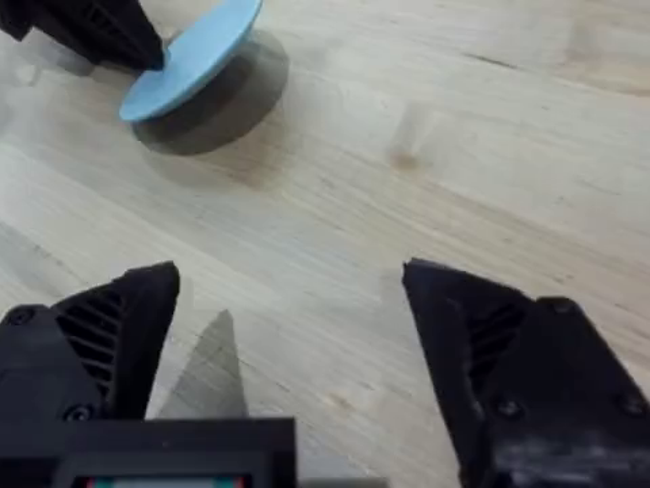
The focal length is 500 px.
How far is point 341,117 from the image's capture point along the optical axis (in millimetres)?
296

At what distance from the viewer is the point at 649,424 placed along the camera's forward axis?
6.26 inches

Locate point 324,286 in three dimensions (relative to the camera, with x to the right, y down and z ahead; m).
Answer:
(-0.001, 0.021, 0.248)

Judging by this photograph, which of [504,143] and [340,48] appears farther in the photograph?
[340,48]

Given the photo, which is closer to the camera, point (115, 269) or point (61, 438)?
point (61, 438)

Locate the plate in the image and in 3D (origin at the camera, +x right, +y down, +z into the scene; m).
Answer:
(194, 61), at (-0.079, -0.110, 0.291)

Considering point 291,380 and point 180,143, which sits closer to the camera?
point 291,380

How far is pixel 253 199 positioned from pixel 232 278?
0.159 ft

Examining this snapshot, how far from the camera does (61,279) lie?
27.4cm

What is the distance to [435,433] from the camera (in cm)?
21.1

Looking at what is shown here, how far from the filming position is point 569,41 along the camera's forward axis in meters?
0.296

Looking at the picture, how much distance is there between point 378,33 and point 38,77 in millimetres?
256

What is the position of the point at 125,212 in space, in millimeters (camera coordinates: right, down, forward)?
(-120, -19, 288)

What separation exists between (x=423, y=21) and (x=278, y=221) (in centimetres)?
16.7

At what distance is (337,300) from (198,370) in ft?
0.249

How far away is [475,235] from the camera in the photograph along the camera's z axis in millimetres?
249

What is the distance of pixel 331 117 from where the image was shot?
297 millimetres

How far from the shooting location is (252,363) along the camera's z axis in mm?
235
